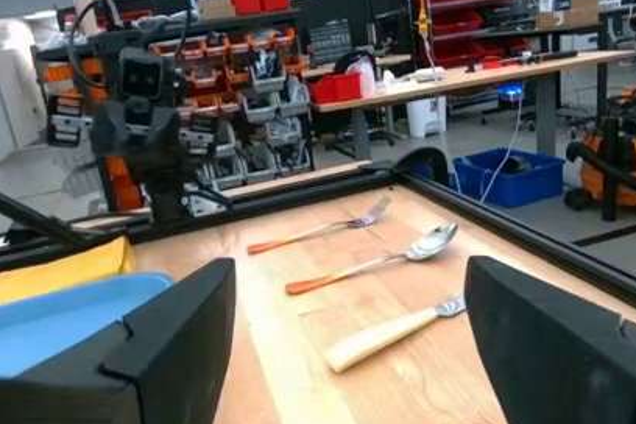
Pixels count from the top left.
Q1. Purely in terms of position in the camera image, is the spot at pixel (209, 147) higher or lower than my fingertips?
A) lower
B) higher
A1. B

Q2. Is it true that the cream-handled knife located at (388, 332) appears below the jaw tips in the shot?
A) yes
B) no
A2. A

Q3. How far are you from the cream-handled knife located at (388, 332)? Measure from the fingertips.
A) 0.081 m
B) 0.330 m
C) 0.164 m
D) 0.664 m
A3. B

